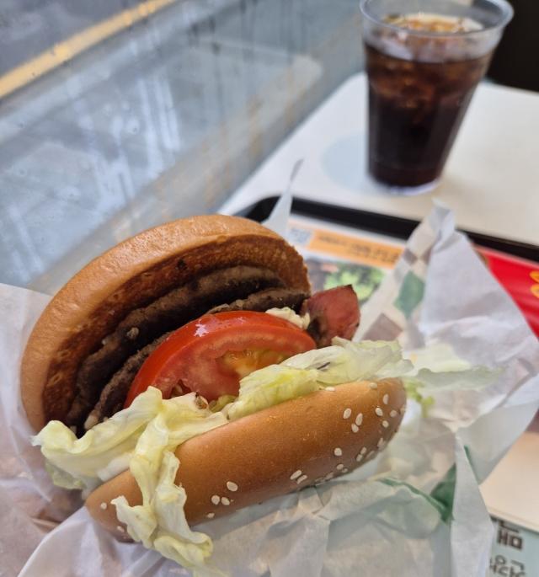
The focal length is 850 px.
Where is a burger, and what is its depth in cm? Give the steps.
Position in the image: (203, 381)
Endpoints: (24, 401), (405, 360)
Apparent span = √((405 - 24)² + (401 - 360)²) = 383 px
Actual span ≈ 10.9 cm
Distance from the camera = focal length × actual span / apparent span = 850 × 10.9 / 383 = 24.2 cm
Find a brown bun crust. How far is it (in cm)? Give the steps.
Position in the image: (273, 450)
Endpoints: (93, 515), (404, 404)
Apparent span = √((404 - 93)² + (515 - 404)²) = 330 px
Actual span ≈ 9.2 cm
Distance from the camera = focal length × actual span / apparent span = 850 × 9.2 / 330 = 23.7 cm
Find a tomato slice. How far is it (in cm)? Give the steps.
Position in the image: (219, 353)
Endpoints: (133, 380), (305, 331)
Apparent span = √((305 - 133)² + (380 - 331)²) = 179 px
Actual span ≈ 5.1 cm
Distance from the camera = focal length × actual span / apparent span = 850 × 5.1 / 179 = 24.2 cm
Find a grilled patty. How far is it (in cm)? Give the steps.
Position in the image: (138, 359)
Endpoints: (84, 423), (296, 290)
Apparent span = √((296 - 84)² + (423 - 290)²) = 250 px
Actual span ≈ 7.3 cm
Distance from the camera = focal length × actual span / apparent span = 850 × 7.3 / 250 = 24.8 cm
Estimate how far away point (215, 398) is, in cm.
24.7
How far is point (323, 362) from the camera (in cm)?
24.8
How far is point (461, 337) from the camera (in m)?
0.32
